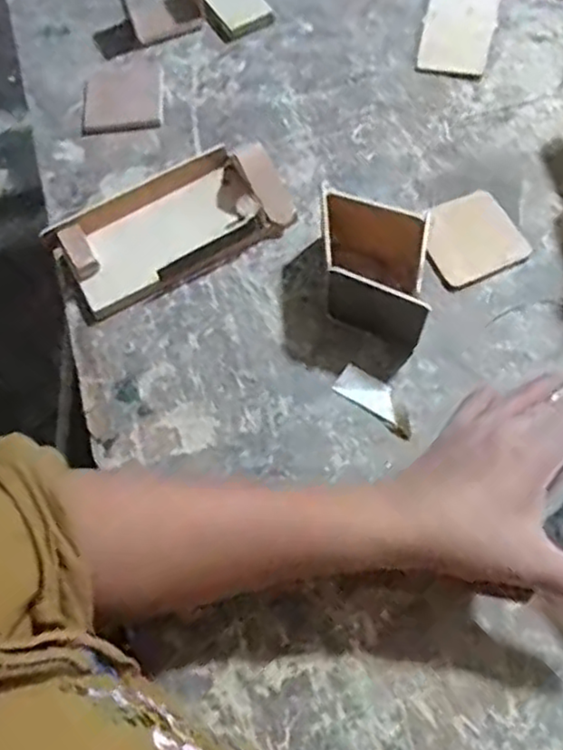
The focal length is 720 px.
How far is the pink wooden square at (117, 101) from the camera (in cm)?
62.4
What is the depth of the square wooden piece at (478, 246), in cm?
53.8
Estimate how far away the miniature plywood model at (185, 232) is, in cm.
54.0
